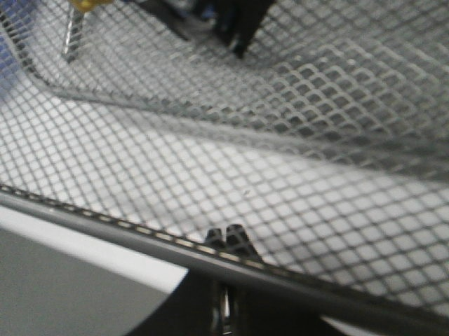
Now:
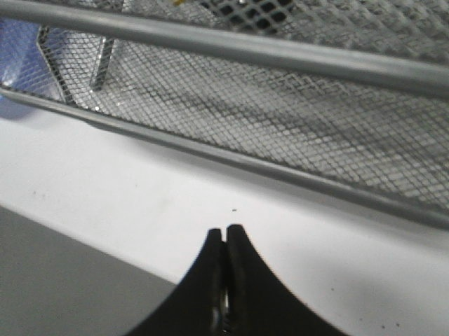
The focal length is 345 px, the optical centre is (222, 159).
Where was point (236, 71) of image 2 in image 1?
hidden
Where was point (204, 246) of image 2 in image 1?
on the gripper
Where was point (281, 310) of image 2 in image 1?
on the gripper
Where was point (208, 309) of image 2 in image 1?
on the gripper
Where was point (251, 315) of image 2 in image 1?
on the gripper
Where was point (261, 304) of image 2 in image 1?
on the gripper
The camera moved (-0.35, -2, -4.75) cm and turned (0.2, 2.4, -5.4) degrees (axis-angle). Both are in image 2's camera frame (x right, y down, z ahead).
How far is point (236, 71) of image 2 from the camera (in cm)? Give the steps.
In image 1: hidden, so can't triangulate
Estimated depth ~ 25.2 cm
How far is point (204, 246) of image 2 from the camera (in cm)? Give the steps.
In image 1: it moves with the camera, so can't triangulate
Estimated depth ~ 9.8 cm
